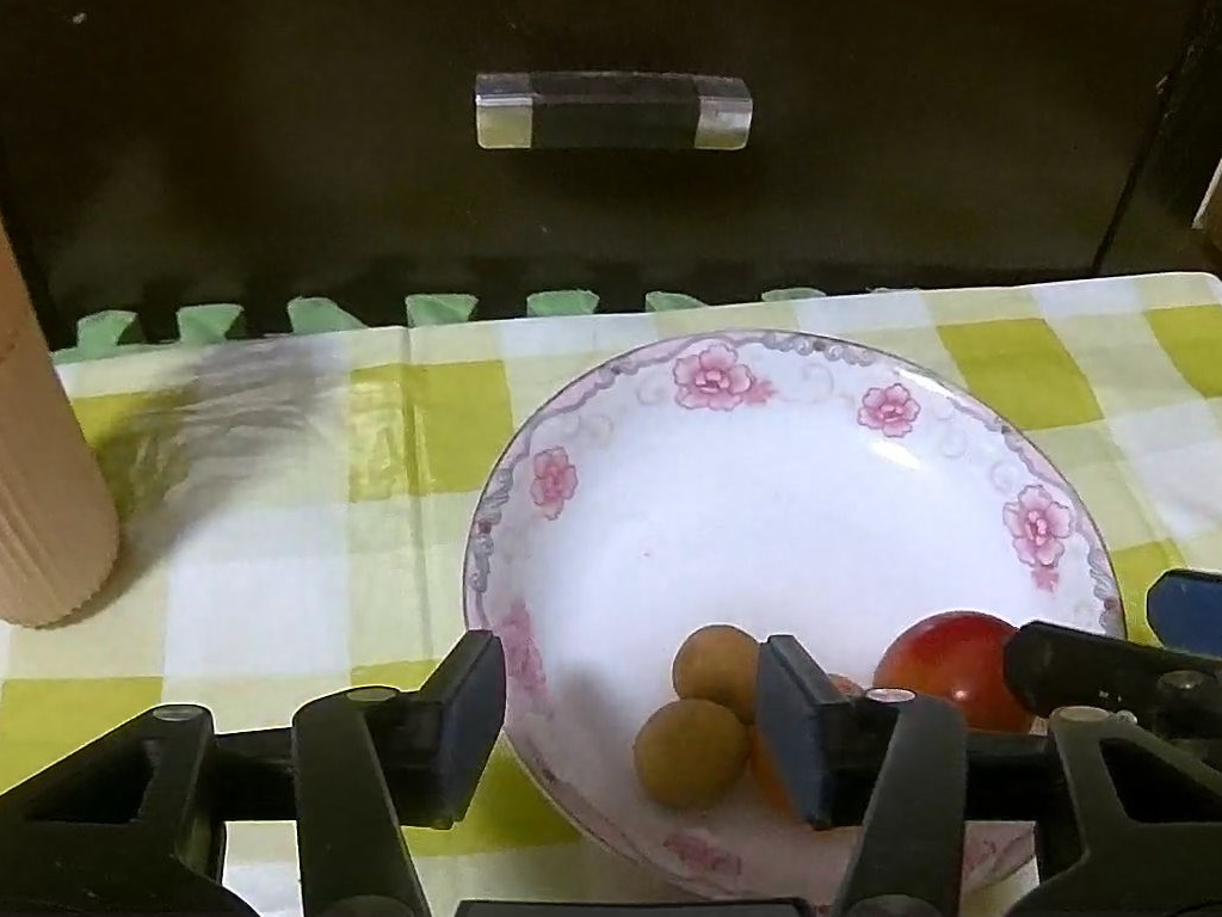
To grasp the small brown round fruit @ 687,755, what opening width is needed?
2.7 centimeters
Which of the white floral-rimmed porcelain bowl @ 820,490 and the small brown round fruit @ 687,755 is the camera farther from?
the white floral-rimmed porcelain bowl
